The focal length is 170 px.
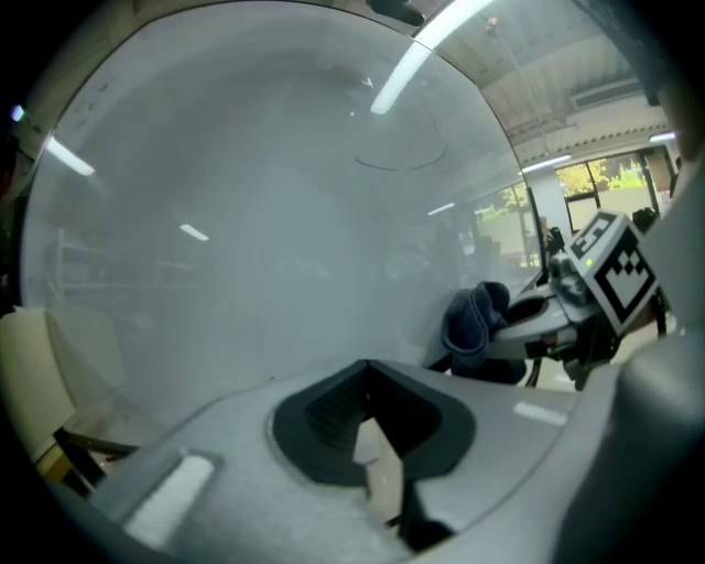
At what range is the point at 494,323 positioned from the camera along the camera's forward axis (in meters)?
0.126

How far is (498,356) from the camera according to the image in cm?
11.7

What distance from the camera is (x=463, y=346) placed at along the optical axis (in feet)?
0.394

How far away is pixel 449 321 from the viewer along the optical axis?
5.18 inches

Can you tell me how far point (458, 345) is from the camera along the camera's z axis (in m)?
0.124

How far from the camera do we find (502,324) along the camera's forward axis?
13.1cm

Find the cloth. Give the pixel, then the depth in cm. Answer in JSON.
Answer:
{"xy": [476, 320], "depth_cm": 11.3}
